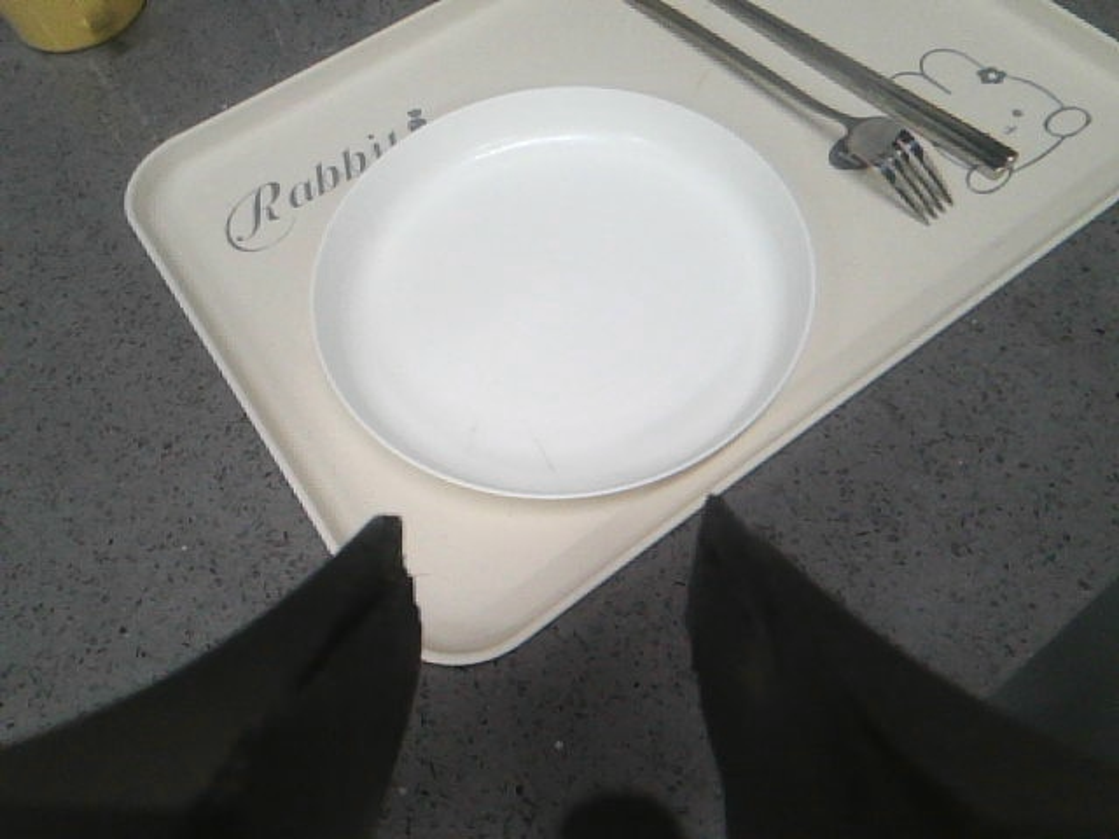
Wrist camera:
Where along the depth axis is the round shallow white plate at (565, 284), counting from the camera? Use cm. 33.2cm
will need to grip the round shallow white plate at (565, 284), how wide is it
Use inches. 7.2in
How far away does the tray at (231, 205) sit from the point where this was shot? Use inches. 14.4in
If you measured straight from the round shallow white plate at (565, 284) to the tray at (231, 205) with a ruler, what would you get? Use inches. 5.9in
